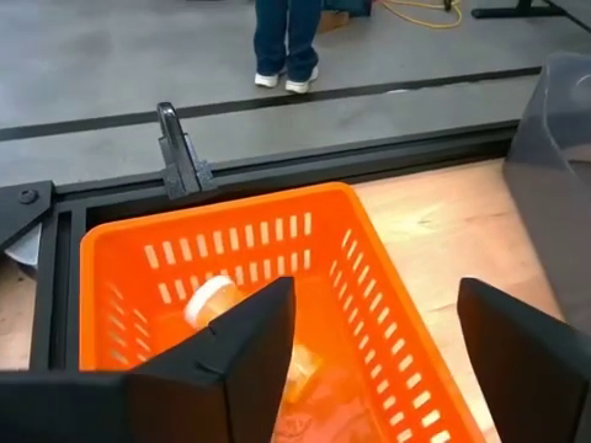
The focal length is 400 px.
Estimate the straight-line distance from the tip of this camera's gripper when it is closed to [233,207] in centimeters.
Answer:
11.6

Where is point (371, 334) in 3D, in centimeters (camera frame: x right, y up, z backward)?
(3.9, -5.8, -20.2)

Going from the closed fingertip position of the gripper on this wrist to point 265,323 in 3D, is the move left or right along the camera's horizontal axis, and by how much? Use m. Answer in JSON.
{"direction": "left", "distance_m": 0.027}

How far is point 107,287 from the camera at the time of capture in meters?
0.193

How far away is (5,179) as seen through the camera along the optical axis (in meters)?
1.357

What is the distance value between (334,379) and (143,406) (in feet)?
0.617

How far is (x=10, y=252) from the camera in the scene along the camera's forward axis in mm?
231

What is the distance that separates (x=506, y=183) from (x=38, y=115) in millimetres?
1734

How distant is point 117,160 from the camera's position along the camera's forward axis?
145.8 centimetres

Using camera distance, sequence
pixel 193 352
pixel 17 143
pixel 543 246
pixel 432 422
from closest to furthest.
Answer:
pixel 193 352 → pixel 432 422 → pixel 543 246 → pixel 17 143

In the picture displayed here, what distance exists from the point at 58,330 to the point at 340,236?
0.150 meters

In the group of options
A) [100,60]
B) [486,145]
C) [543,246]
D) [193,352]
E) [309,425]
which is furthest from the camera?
[100,60]

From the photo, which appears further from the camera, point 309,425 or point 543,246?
point 543,246

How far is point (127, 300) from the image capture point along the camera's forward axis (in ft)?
0.686

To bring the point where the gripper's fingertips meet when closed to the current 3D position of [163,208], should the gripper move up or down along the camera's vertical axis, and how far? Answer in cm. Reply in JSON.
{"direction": "up", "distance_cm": 2.9}

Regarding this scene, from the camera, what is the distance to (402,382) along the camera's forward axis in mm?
177

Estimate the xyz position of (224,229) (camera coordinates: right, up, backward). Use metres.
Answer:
(-0.036, -0.004, -0.214)

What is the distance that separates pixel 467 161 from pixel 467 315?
277mm

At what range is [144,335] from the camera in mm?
217

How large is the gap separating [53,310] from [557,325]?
0.733 ft

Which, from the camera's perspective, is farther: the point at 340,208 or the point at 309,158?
the point at 309,158

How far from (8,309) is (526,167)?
35.1cm

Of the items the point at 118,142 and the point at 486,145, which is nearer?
the point at 486,145

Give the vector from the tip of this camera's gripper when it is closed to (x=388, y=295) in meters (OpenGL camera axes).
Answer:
(0.022, -0.015, -0.075)

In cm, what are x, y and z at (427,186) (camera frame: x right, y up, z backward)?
(10.7, 2.8, -31.3)

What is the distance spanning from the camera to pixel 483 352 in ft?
0.284

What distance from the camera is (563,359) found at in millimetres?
60
